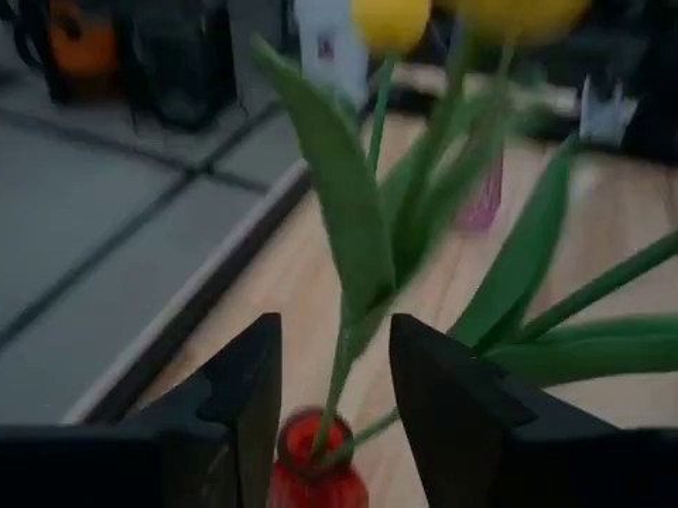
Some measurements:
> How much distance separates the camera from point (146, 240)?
1.724 m
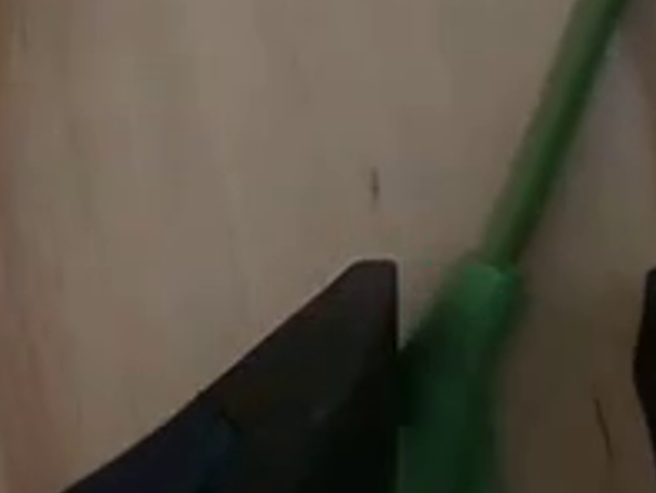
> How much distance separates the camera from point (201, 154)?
0.122 m
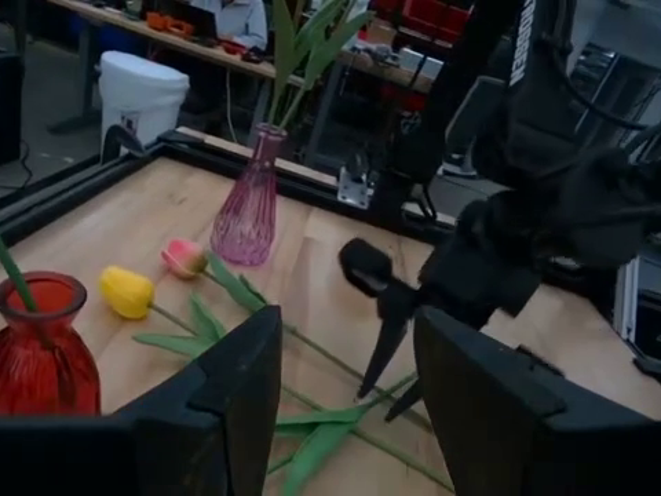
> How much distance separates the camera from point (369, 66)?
2.498 m
